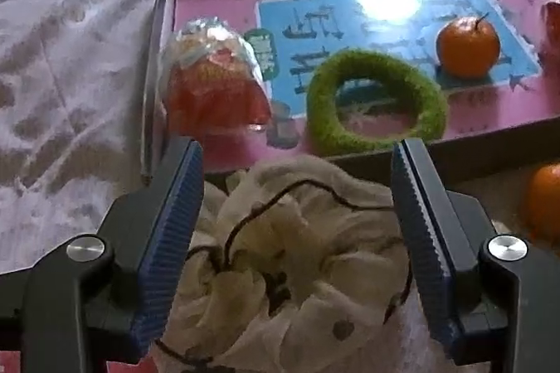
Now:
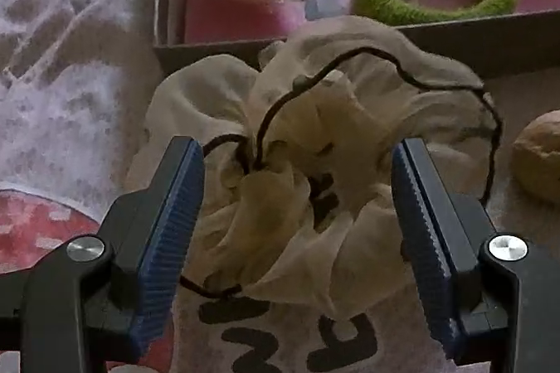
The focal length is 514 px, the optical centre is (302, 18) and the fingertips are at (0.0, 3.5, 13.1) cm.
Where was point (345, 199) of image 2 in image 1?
[295, 292]
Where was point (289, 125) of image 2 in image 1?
[249, 238]
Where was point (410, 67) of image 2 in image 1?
[344, 193]
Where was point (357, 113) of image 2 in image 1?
[303, 227]
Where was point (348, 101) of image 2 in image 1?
[295, 219]
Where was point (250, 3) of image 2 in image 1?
[220, 135]
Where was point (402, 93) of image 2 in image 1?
[338, 212]
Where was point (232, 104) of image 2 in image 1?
[205, 222]
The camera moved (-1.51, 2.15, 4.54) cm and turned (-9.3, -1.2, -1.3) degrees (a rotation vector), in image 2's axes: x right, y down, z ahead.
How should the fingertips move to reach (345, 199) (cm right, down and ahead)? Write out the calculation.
Match in image 1: (295, 292)
Lens distortion: too large to triangulate
Depth by eye ≈ 14.2 cm
Right of the camera ≈ 1.2 cm
Down from the camera ≈ 5.2 cm
Offset = (right, down, depth) - fingertips = (1.2, 5.2, 14.2) - (0.0, 3.5, 13.1) = (1.2, 1.7, 1.1) cm
Between the fingers? no
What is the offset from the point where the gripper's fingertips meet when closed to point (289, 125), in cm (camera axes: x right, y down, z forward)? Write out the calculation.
Match in image 1: (249, 238)
Lens distortion: too large to triangulate
Depth by eye ≈ 13.9 cm
Right of the camera = (x - centre x) · depth / focal length = (289 - 302) · 13.9 / 514 = -0.4 cm
Down from the camera = (y - centre y) · depth / focal length = (125 - 18) · 13.9 / 514 = 2.9 cm
Offset = (right, down, depth) - fingertips = (-0.4, 2.9, 13.9) - (0.0, 3.5, 13.1) = (-0.4, -0.6, 0.8) cm
Between the fingers? maybe
